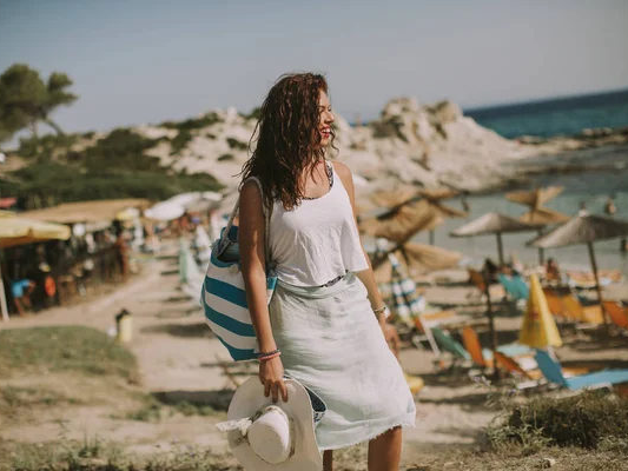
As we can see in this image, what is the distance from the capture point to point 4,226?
10504 millimetres

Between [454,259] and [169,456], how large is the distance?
5.68m

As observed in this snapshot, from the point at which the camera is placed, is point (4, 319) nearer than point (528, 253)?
Yes

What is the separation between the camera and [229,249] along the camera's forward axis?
203 cm

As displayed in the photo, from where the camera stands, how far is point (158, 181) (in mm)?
33325

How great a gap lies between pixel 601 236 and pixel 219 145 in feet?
147

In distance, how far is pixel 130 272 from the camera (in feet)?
55.2

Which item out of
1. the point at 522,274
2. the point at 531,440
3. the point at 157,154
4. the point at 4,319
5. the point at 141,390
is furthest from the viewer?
the point at 157,154

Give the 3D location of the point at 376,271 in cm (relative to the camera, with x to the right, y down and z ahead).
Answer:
(87, 50, 825)

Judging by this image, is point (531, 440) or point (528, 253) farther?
point (528, 253)

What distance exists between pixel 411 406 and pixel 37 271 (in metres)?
12.7

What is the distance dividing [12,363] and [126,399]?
46.7 inches

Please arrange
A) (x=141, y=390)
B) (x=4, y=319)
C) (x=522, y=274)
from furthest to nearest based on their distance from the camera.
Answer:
1. (x=522, y=274)
2. (x=4, y=319)
3. (x=141, y=390)

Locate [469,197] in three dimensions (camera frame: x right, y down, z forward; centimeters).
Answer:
(1067, -263, 4048)

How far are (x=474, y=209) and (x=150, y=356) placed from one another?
29294 mm

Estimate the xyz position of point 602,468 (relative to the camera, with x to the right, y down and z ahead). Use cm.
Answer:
(129, 104, 264)

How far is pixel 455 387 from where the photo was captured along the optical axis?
7468mm

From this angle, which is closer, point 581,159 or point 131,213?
point 131,213

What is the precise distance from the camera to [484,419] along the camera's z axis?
6128 mm

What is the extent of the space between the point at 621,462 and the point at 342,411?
1.57m

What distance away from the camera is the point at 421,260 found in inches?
333

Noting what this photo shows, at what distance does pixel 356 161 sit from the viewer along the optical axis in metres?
49.1

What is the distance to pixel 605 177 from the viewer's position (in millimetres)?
38405
